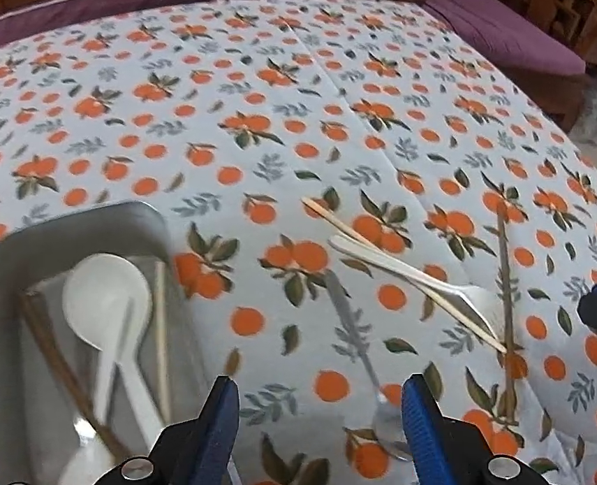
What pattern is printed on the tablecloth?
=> Orange fruits and leaves
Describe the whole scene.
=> Eating utensils are laid out on a table with a printed cloth, and more of them sit in a grey tray on the left. Two dark gripper fingers reach in from the bottom edge. Purple fabric is visible beyond the table.
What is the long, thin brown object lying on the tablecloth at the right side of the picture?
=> A brown chopstick
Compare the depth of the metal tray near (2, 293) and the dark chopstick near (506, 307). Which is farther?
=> dark chopstick
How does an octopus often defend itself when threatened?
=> It can squirt a cloud of ink to hide its escape.
